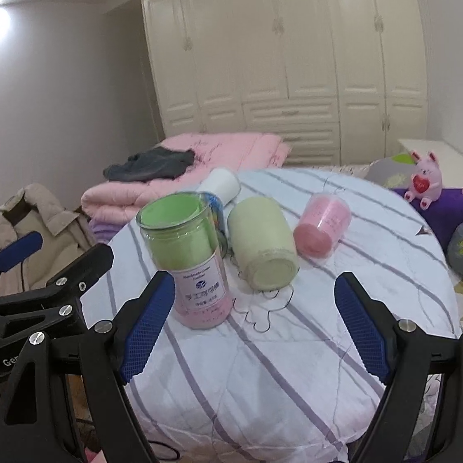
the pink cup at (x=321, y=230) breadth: 2.3 inches.
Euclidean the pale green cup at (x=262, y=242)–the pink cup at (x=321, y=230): 3.0 inches.
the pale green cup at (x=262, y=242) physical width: 2.8 inches.
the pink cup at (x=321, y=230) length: 3.5 inches.
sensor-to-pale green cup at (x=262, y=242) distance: 10.5 inches.
